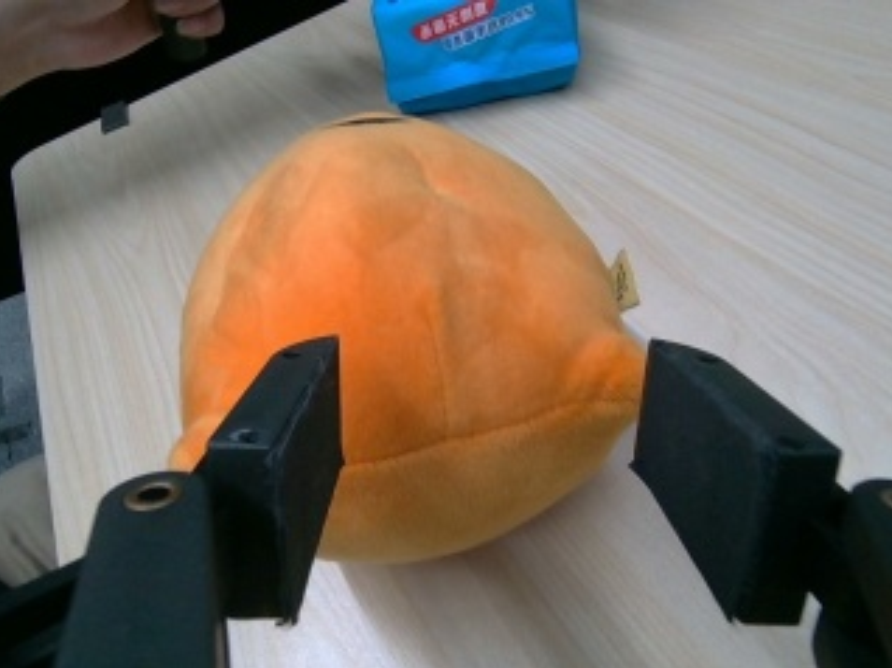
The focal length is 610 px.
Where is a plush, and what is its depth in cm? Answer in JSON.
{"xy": [396, 245], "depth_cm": 11.4}
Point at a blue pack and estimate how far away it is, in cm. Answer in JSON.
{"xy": [475, 51], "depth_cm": 33.5}
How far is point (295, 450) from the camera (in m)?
0.07
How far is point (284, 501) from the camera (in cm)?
7.1
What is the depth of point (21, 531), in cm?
33.7
